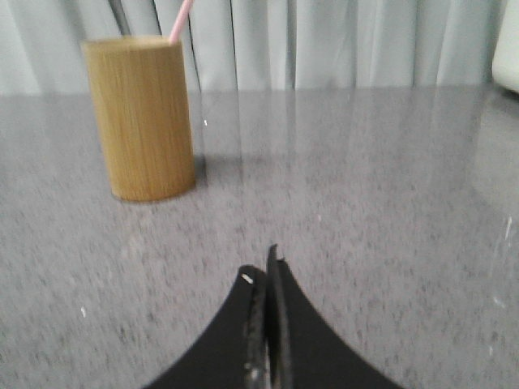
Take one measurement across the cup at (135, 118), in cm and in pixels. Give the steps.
Physical size ≈ 7.6 cm
Endpoints: (98, 123), (188, 113)
Size in the image = √((188 − 98)² + (123 − 113)²) = 91 px
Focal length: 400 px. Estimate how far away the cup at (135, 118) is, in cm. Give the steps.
Depth = focal length × physical size / size in the image = 400 × 7.6 / 91 = 33.4 cm
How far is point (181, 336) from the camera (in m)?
0.22
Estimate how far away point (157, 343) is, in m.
0.22
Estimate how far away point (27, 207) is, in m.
0.36
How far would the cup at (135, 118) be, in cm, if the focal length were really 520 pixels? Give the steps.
Depth = focal length × physical size / size in the image = 520 × 7.6 / 91 = 43.4 cm
